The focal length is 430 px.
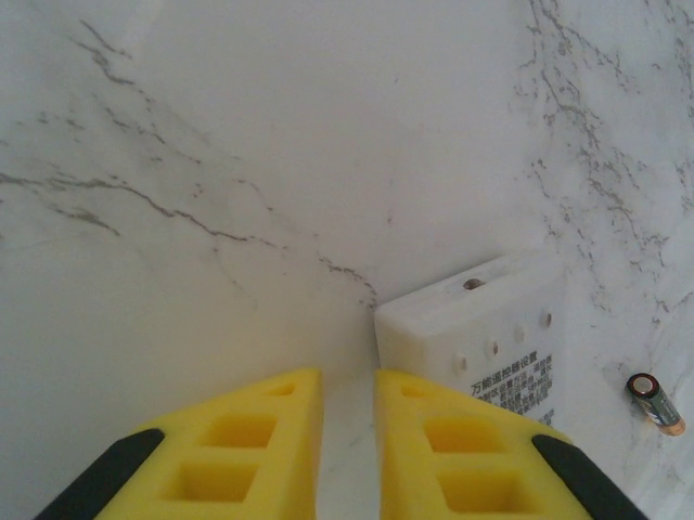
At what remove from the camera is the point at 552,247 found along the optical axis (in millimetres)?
122

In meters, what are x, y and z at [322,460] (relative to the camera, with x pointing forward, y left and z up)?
(0.098, 0.005, -0.047)

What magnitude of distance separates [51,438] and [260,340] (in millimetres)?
37

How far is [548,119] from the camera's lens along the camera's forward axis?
0.109 metres

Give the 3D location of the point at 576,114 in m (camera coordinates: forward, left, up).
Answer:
(0.114, -0.063, 0.039)

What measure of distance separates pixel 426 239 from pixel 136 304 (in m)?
0.062

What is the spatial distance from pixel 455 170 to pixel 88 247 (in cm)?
7.5

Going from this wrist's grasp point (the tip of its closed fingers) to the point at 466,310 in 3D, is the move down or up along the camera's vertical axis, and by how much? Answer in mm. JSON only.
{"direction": "up", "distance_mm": 19}

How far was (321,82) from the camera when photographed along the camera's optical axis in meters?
0.078

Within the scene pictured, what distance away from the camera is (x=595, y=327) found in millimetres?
144

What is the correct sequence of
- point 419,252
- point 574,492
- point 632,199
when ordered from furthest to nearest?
point 632,199 → point 419,252 → point 574,492

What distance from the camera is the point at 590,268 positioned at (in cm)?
13.4

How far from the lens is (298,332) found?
0.087m

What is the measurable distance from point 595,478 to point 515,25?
9.3 cm

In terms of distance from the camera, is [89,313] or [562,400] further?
[562,400]

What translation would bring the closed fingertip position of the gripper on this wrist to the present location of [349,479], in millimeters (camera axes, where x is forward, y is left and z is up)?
(9, 0, -25)

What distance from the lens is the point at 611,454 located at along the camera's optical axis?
0.172 m

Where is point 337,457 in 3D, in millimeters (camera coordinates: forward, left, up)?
(100, 2, -47)

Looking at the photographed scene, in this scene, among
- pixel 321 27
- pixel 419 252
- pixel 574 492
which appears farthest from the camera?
pixel 419 252

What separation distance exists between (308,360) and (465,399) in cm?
3.3

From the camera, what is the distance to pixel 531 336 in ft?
0.328

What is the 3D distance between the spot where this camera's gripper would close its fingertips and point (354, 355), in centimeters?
0.8

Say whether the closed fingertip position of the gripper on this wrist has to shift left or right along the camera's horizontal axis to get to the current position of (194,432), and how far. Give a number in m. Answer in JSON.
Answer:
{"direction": "left", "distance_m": 0.024}

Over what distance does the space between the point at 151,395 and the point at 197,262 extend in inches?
1.01

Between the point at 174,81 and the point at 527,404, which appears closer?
the point at 174,81

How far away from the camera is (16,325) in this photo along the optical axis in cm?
6.3

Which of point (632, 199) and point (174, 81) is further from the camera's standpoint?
point (632, 199)
